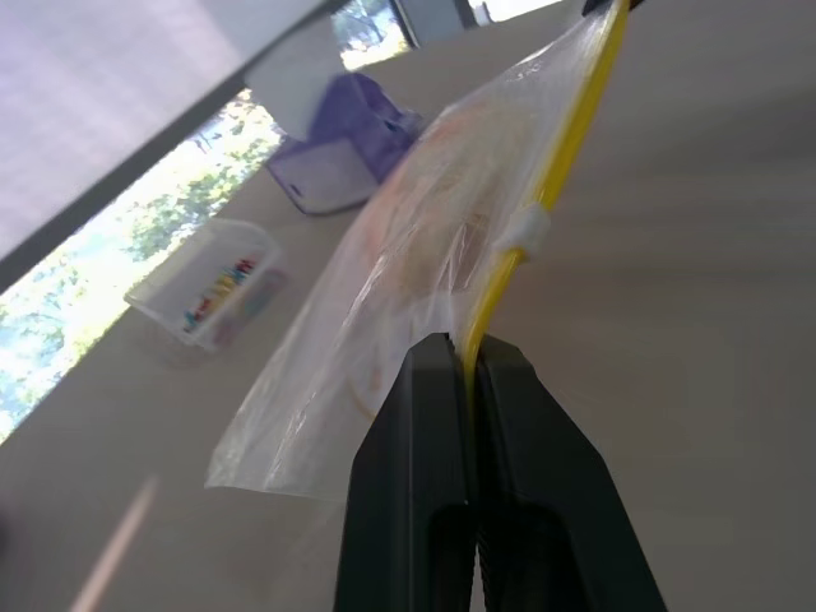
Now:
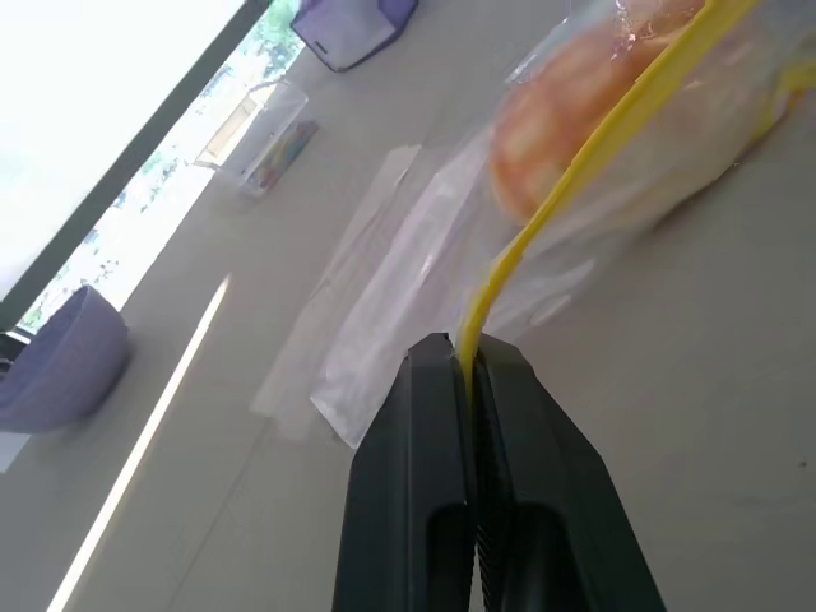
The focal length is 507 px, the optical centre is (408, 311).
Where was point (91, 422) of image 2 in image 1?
out of view
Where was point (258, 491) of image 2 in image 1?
out of view
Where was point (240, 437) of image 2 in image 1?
out of view
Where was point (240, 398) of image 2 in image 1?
out of view
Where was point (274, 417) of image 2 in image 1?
out of view
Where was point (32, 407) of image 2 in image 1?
out of view
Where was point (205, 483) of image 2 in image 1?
out of view
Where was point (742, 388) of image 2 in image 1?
out of view
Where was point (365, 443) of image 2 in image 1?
on the gripper
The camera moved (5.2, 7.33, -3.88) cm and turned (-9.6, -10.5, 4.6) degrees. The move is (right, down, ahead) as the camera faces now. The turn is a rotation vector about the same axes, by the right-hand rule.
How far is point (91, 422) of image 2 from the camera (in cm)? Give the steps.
Same point in image 1: out of view, so can't triangulate
Depth by eye ≈ 41.8 cm
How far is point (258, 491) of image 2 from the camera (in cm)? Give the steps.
Same point in image 1: out of view, so can't triangulate
Depth by eye ≈ 22.1 cm
